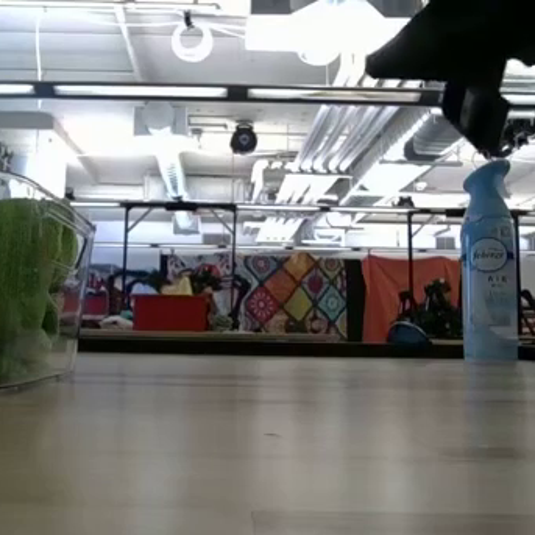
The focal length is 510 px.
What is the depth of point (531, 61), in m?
0.321
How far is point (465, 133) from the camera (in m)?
0.386
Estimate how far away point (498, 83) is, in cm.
34.3
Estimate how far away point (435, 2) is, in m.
0.311
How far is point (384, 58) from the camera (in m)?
0.314
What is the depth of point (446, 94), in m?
0.396
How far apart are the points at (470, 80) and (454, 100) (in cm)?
8.7
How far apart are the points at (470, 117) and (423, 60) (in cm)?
9.1
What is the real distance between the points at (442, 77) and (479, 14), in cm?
3.9
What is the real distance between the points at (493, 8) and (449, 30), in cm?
2.4
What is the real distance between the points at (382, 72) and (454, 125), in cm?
10.8
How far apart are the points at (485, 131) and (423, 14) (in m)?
0.097
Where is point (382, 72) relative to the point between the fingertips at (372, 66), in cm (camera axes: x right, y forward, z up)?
0.6, -0.2, -0.5
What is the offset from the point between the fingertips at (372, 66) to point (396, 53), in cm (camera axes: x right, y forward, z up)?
1.2, -1.1, 0.3
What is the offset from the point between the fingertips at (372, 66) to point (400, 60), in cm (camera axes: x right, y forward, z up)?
1.4, -1.0, 0.0
